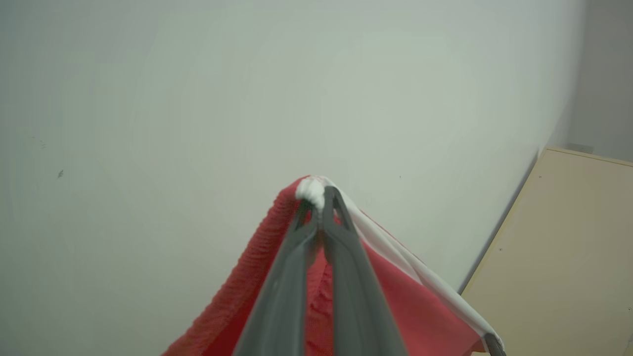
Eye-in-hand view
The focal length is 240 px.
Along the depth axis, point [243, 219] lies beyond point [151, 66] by 12.7 centimeters.
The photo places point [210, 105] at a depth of 33.2 centimeters.
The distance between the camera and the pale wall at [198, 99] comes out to 32.1 centimeters.
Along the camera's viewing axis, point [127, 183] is 29.5 centimeters out.
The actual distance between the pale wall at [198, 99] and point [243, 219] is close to 19.9 centimeters.
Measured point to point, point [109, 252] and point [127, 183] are 9.5 centimeters apart.
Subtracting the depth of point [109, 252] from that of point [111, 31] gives -4.8 centimeters.
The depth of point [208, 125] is 33.9 centimeters.
